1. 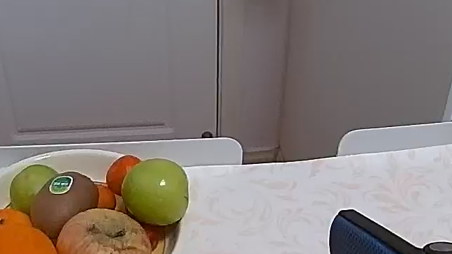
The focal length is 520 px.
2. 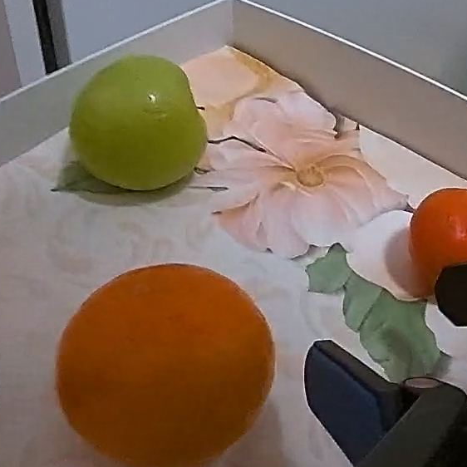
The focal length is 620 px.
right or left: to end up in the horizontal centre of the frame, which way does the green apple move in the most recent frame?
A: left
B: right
B: right
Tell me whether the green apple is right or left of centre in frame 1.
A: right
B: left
B: left
